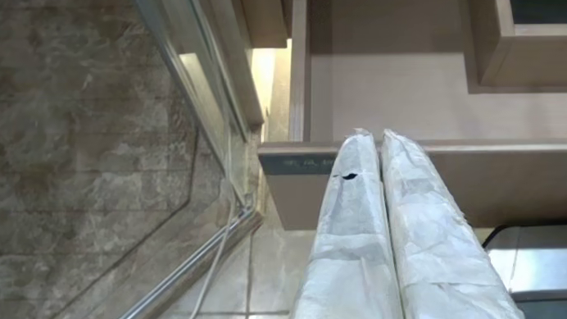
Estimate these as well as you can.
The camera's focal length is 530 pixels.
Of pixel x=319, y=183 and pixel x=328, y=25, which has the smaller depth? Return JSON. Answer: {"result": "pixel x=319, y=183"}
